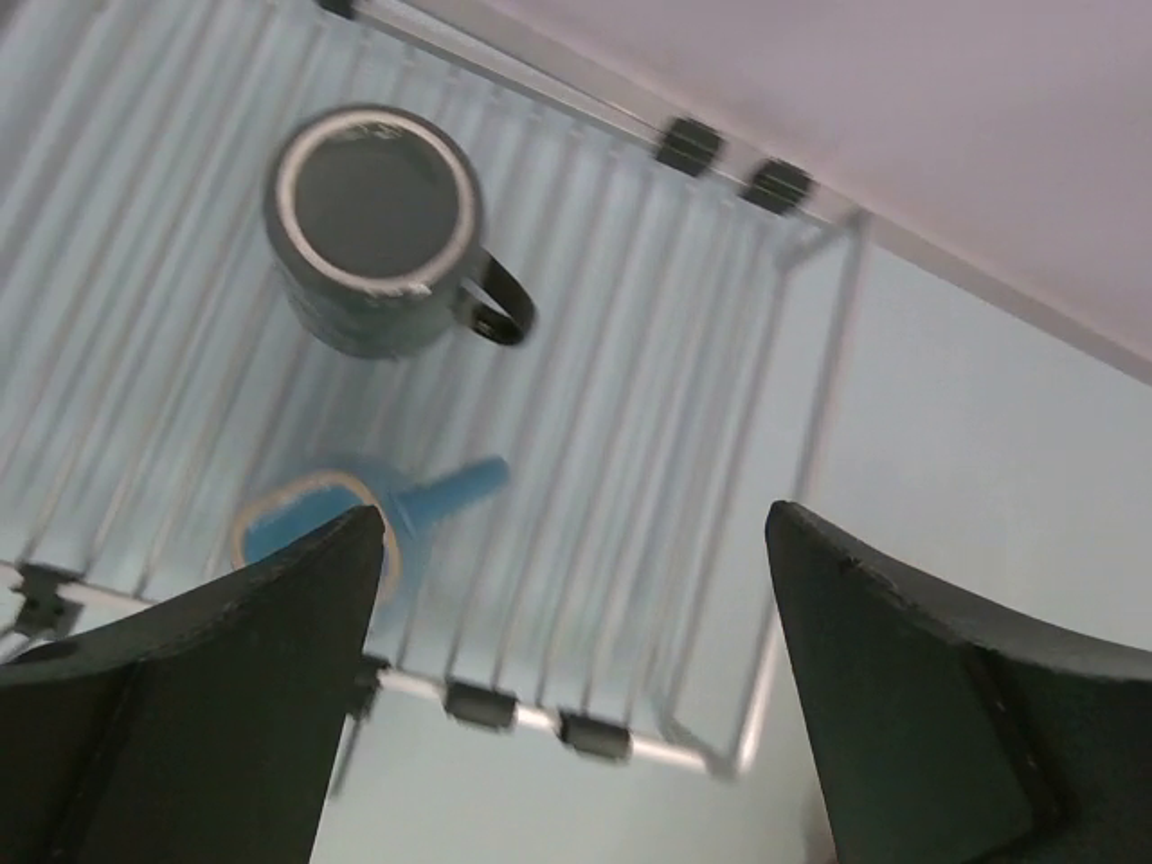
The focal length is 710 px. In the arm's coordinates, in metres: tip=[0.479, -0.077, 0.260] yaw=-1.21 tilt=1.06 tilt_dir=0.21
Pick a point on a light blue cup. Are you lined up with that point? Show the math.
Light blue cup: pixel (342, 485)
Where the gripper would land, going straight down: (464, 537)
Offset right in the image ≈ -0.055 m
Offset up in the image ≈ 0.016 m
Image right, in the arm's axes = (cos(yaw), sin(yaw)) = (cos(-1.21), sin(-1.21)) = (0.353, -0.936)
Image up, in the arm's axes = (-sin(yaw), cos(yaw)) = (0.936, 0.353)
Move = offset right · image right + offset up · image up = -0.055 · (0.353, -0.936) + 0.016 · (0.936, 0.353) = (-0.004, 0.057) m
New position = tip + move = (0.479, -0.077) + (-0.004, 0.057) = (0.475, -0.020) m
Distance to move = √((-0.004)² + 0.057²) = 0.057 m
Lined up (within 0.02 m)? 0.057 ≥ 0.02, so no
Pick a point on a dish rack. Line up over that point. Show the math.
Dish rack: pixel (166, 386)
Where the gripper would land, going straight down: (464, 537)
Offset right in the image ≈ -0.152 m
Offset up in the image ≈ 0.077 m
Image right, in the arm's axes = (cos(yaw), sin(yaw)) = (cos(-1.21), sin(-1.21)) = (0.353, -0.936)
Image up, in the arm's axes = (-sin(yaw), cos(yaw)) = (0.936, 0.353)
Move = offset right · image right + offset up · image up = -0.152 · (0.353, -0.936) + 0.077 · (0.936, 0.353) = (0.018, 0.169) m
New position = tip + move = (0.479, -0.077) + (0.018, 0.169) = (0.497, 0.092) m
Distance to move = √(0.018² + 0.169²) = 0.170 m
Lined up already (within 0.02 m)? 0.170 ≥ 0.02, so no
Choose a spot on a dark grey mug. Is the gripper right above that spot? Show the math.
Dark grey mug: pixel (373, 202)
Where the gripper would land, going straight down: (464, 537)
Offset right in the image ≈ -0.049 m
Offset up in the image ≈ 0.126 m
Image right, in the arm's axes = (cos(yaw), sin(yaw)) = (cos(-1.21), sin(-1.21)) = (0.353, -0.936)
Image up, in the arm's axes = (-sin(yaw), cos(yaw)) = (0.936, 0.353)
Move = offset right · image right + offset up · image up = -0.049 · (0.353, -0.936) + 0.126 · (0.936, 0.353) = (0.101, 0.090) m
New position = tip + move = (0.479, -0.077) + (0.101, 0.090) = (0.580, 0.013) m
Distance to move = √(0.101² + 0.090²) = 0.135 m
Lined up (within 0.02 m)? 0.135 ≥ 0.02, so no
